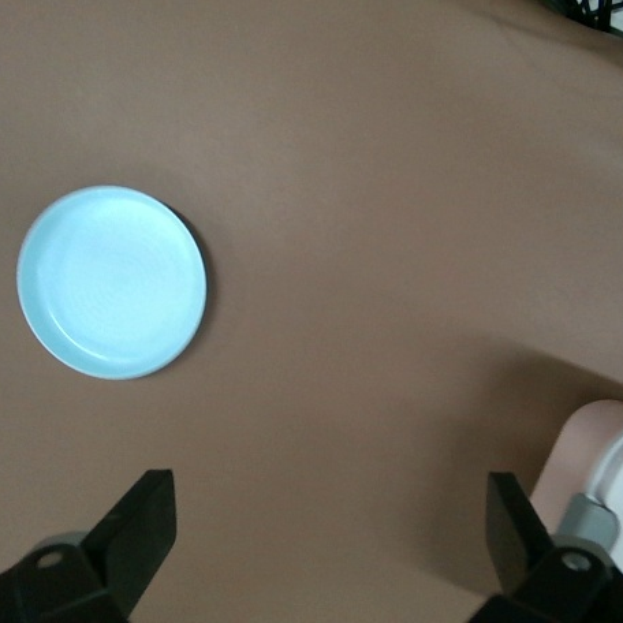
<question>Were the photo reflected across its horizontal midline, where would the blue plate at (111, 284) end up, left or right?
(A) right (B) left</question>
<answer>B</answer>
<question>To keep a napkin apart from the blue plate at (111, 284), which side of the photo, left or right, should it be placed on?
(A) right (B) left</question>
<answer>A</answer>
